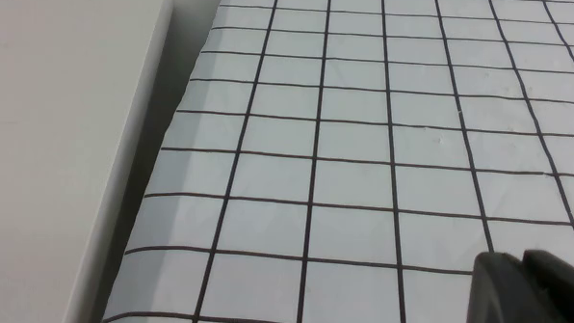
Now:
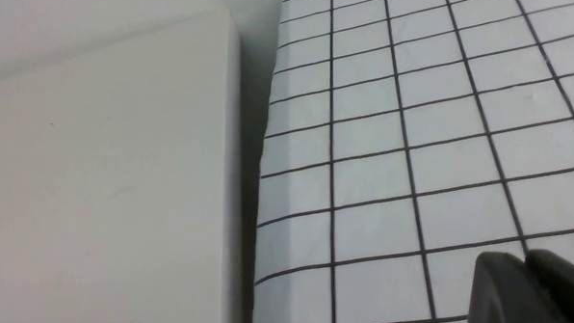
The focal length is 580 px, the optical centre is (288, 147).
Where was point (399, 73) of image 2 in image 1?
[324, 86]
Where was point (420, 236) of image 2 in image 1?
[306, 244]
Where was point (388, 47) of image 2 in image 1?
[320, 59]
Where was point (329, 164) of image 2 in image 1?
[235, 153]
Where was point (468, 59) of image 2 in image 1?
[391, 91]
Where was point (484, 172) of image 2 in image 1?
[380, 198]
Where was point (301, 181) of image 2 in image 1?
[203, 163]
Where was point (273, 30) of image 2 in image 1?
[212, 11]
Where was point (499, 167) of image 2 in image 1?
[394, 197]
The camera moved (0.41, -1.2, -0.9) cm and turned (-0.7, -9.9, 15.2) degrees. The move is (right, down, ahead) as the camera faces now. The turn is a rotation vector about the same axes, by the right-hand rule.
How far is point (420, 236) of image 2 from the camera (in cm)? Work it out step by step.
Match in image 1: (306, 244)
Lens distortion: small
With the camera's turn undone = (306, 244) rotated by (0.7, 9.9, -15.2) degrees = (431, 217)
Parallax in y = 217 - 236 = -19 px
Pixels from centre = 217 - 147 = 70 px
Depth = (focal length * move down - pixels from centre * move ahead) / parallax = (580 * (-1.2) - 70 * (-0.9)) / (-19) = (-696 - (-63)) / (-19) = -633 / (-19) = 33.3 cm
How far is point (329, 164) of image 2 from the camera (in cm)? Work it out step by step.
Match in image 1: (235, 153)
Lens distortion: small
With the camera's turn undone = (235, 153) rotated by (0.7, 9.9, -15.2) degrees = (337, 146)
Parallax in y = 146 - 164 = -18 px
Pixels from centre = 146 - 147 = -1 px
Depth = (focal length * move down - pixels from centre * move ahead) / parallax = (580 * (-1.2) - (-1) * (-0.9)) / (-18) = (-696 - 0.9) / (-18) = -696.9 / (-18) = 38.7 cm
